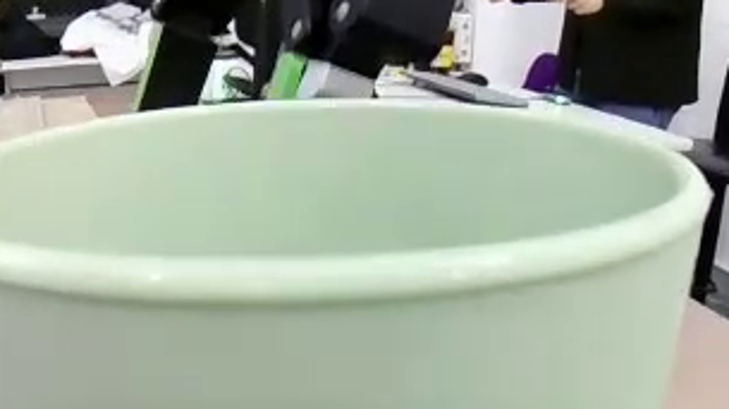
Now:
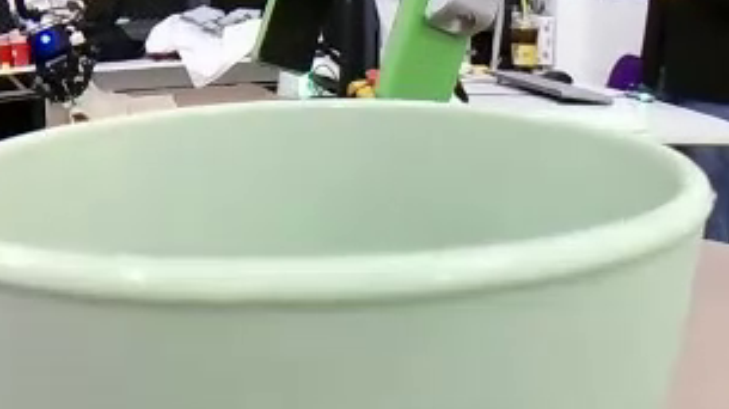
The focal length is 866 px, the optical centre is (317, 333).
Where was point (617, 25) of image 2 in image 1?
[535, 26]
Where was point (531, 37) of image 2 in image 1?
[449, 38]
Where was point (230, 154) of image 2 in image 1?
moved
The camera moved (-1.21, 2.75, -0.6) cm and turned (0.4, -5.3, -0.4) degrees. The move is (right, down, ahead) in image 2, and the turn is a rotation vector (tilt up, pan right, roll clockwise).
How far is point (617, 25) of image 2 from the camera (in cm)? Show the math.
Same point in image 1: (535, 26)
Lens distortion: too large to triangulate
Depth ≈ 364.0 cm
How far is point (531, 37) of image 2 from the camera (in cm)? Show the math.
Same point in image 1: (449, 38)
Lens distortion: too large to triangulate
Depth ≈ 246.5 cm
